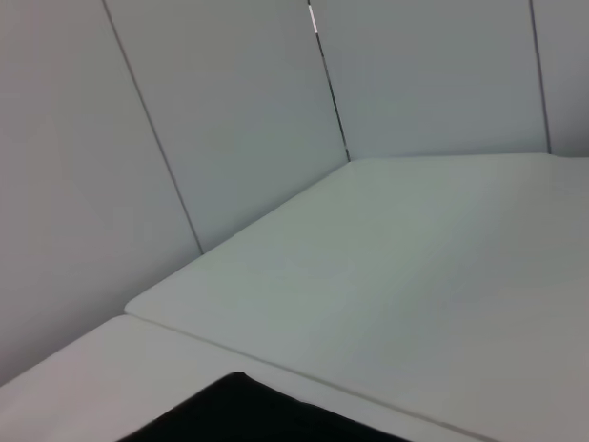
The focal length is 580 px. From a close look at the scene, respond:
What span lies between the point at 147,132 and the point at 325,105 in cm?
38.1

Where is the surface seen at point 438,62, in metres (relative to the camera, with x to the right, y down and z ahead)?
(0.240, -0.264, 0.966)

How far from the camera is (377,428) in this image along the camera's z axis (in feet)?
1.574

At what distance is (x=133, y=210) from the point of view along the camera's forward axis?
0.903 metres

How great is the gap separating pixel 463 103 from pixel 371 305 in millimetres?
474

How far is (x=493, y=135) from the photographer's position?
0.970m

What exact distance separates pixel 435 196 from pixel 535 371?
436 mm

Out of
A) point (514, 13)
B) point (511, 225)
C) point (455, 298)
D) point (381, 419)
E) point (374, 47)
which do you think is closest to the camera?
point (381, 419)

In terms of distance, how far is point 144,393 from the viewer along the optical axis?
0.633 meters

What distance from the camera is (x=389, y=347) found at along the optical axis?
576 mm

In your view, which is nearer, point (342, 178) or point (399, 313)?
point (399, 313)

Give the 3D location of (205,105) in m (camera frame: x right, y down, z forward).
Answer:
(-0.147, -0.192, 0.959)

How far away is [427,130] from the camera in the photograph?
1.043 metres

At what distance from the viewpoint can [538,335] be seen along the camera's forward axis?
1.729ft

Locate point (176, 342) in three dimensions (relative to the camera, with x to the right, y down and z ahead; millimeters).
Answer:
(-145, 150, 716)

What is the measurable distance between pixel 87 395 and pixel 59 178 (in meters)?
0.319

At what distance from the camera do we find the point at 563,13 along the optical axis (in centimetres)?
81.5

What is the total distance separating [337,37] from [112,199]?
504 millimetres

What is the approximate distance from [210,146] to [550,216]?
0.539m

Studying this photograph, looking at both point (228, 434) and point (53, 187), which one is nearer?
point (228, 434)

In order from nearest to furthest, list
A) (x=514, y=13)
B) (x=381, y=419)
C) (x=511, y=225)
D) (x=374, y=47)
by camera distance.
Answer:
(x=381, y=419)
(x=511, y=225)
(x=514, y=13)
(x=374, y=47)

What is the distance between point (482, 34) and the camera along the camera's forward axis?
900 mm

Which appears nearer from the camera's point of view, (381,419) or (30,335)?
(381,419)
